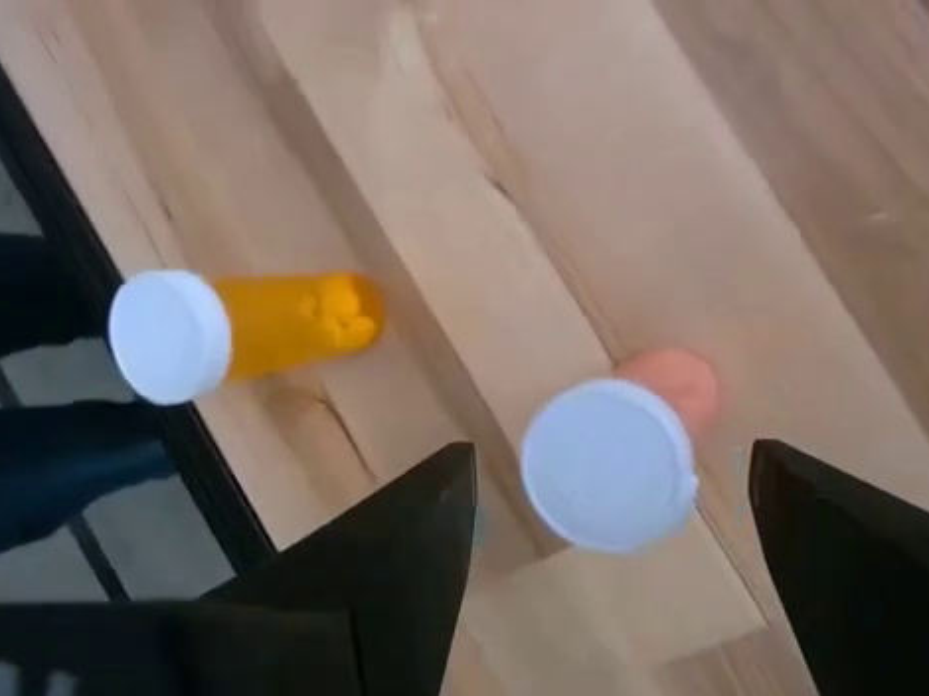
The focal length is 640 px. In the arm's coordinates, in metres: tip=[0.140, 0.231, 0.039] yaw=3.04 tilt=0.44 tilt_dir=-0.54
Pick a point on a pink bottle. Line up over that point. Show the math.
Pink bottle: at (611, 459)
Where the gripper would land: (623, 463)
Error right in the image ≈ 0.002 m
Error up in the image ≈ 0.004 m
Image right, in the arm's axes = (cos(yaw), sin(yaw)) = (cos(3.04), sin(3.04)) = (-0.995, 0.101)
Image up, in the arm's axes = (-sin(yaw), cos(yaw)) = (-0.101, -0.995)
Move = error right × image right + error up × image up = 0.002 × (-0.995, 0.101) + 0.004 × (-0.101, -0.995) = (-0.002, -0.004) m
New position = tip + move = (0.140, 0.231) + (-0.002, -0.004) = (0.138, 0.227) m
Distance to move = √((-0.002)² + (-0.004)²) = 0.004 m
Lined up already (within 0.02 m)? 0.004 < 0.02, so yes
